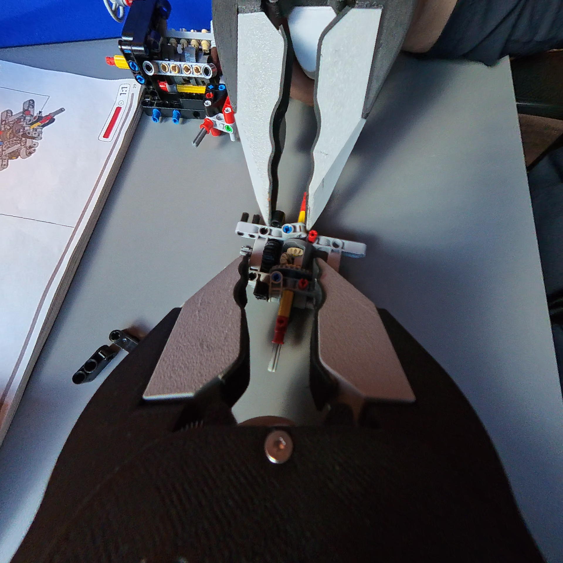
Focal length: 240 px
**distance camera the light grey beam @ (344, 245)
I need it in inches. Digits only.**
6.0

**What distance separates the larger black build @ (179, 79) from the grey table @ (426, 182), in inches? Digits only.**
8.3

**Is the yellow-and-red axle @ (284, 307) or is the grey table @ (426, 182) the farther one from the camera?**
grey table

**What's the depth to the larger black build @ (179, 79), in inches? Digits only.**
7.1

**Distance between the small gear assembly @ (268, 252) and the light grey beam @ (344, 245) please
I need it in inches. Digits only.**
2.0

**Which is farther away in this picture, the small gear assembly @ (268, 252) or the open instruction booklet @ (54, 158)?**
open instruction booklet

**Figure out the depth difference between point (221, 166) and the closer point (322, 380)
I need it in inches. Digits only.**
4.5

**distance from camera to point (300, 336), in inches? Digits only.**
6.1

